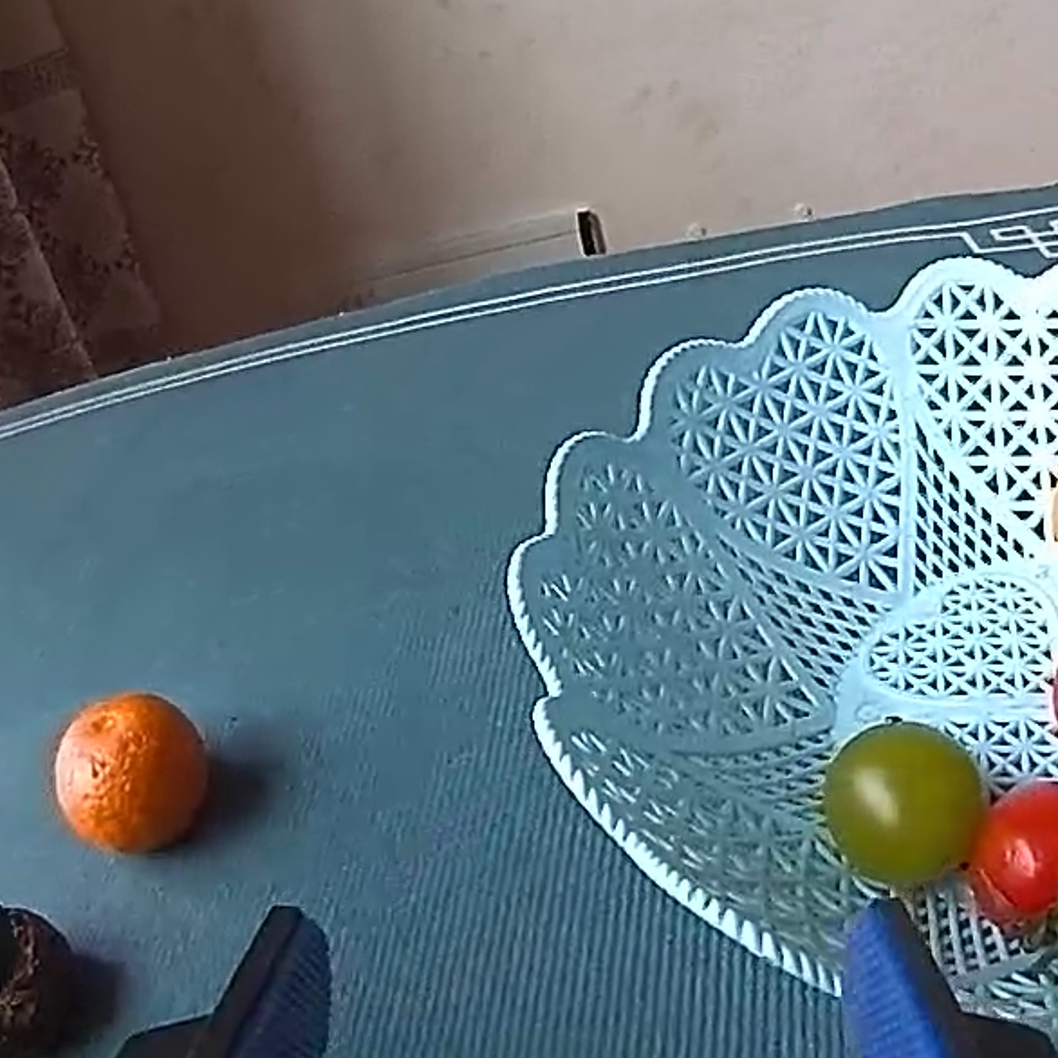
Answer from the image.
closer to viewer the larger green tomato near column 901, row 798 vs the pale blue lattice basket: the larger green tomato
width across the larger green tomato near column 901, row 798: 2.8 centimeters
